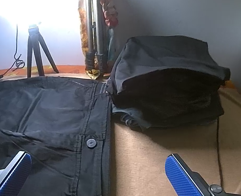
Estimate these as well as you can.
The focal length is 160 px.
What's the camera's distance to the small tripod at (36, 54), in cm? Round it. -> 42 centimetres
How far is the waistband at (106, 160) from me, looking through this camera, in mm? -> 236 millimetres
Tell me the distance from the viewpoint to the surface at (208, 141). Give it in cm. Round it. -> 30 centimetres
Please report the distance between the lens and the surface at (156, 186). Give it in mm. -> 225 millimetres
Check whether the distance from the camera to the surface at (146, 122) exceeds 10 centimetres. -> Yes
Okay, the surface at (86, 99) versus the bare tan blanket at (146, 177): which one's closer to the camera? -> The bare tan blanket at (146, 177)
